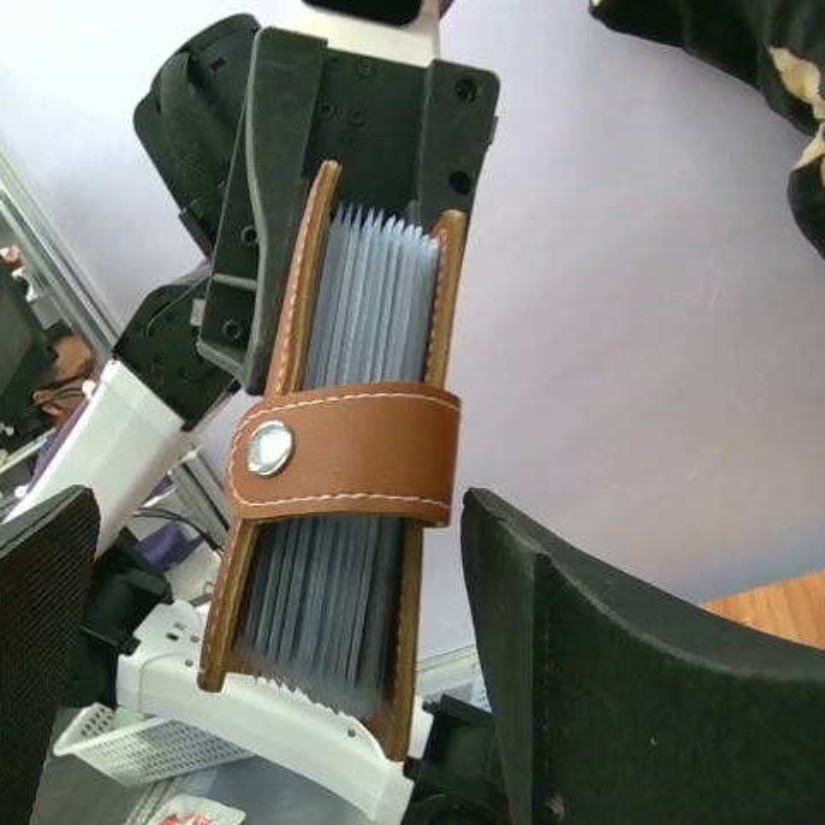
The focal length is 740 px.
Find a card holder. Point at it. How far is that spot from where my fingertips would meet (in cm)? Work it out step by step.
Where the fingertips would meet: pixel (277, 505), depth ≈ 14.9 cm
Card holder: pixel (342, 447), depth ≈ 12.5 cm
Ahead = object depth − fingertip depth = 12.5 − 14.9 = -2.4 cm
Right of the fingertips ≈ 1.2 cm
Down from the fingertips ≈ -1.3 cm
Distance = √(ahead² + right² + down²) = √((-2.4)² + 1.2² + (-1.3)²) = 3.0 cm
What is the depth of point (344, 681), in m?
0.13
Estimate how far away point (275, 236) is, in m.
0.19
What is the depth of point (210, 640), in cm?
13.1
